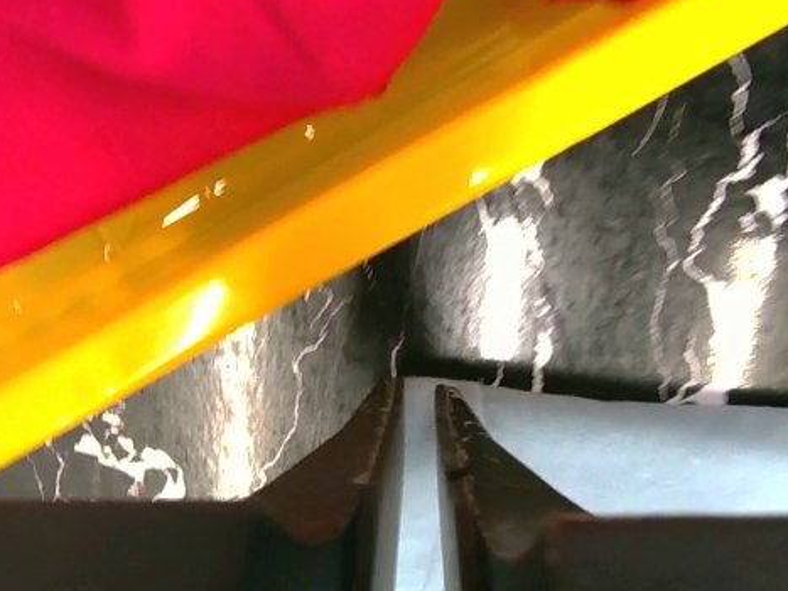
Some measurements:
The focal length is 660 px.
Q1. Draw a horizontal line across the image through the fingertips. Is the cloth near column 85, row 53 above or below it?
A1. above

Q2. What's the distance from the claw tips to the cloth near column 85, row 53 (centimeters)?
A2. 9.5

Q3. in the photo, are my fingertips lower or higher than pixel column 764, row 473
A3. higher

